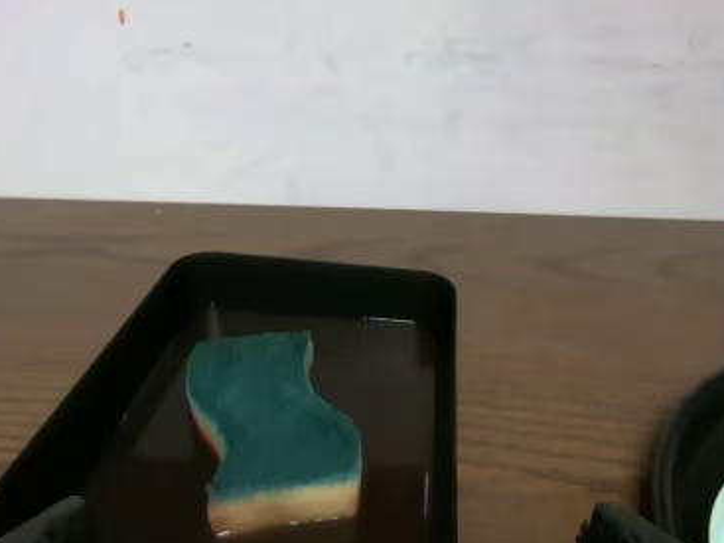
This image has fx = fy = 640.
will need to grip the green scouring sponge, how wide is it 68 mm
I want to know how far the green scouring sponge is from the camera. 304 mm
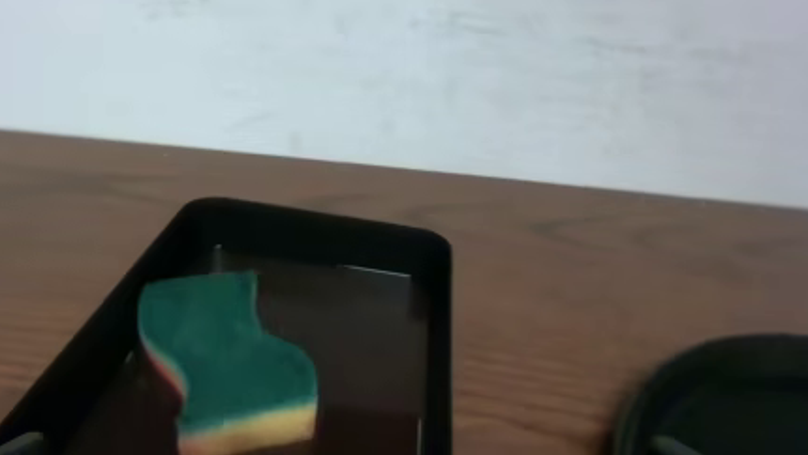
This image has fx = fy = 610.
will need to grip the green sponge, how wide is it 67 mm
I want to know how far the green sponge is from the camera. 302 mm
